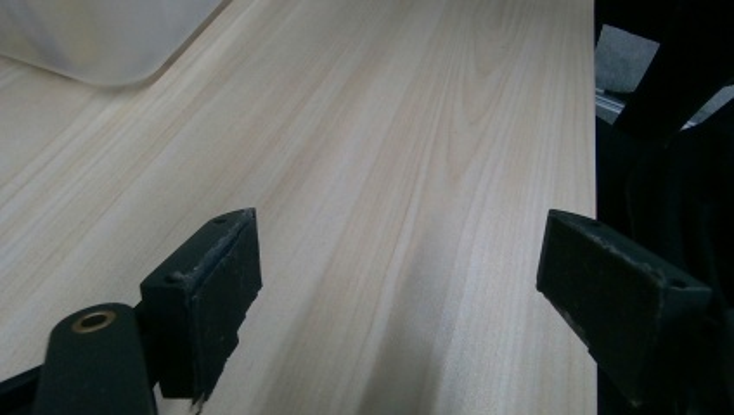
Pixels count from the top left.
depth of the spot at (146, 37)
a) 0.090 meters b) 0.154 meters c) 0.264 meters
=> b
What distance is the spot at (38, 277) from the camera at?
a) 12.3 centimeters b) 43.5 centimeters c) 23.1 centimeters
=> a
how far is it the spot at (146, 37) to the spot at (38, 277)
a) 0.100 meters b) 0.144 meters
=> a
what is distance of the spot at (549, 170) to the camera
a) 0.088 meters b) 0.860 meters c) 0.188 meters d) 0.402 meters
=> c
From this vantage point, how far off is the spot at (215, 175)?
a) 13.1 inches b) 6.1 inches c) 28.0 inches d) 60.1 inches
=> b
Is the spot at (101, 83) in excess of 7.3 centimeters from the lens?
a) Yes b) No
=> a
